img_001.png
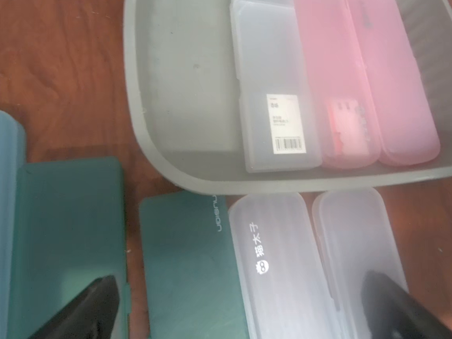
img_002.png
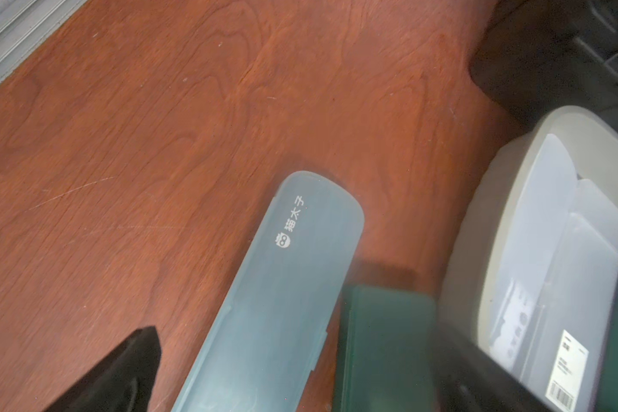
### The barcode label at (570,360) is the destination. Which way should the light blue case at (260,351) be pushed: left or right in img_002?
right

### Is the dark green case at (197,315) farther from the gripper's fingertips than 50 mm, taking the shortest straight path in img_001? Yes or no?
yes

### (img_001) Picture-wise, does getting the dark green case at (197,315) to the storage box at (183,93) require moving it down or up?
up

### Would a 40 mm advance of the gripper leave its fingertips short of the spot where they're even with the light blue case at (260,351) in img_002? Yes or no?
yes

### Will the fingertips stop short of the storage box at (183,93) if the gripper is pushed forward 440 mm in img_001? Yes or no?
no

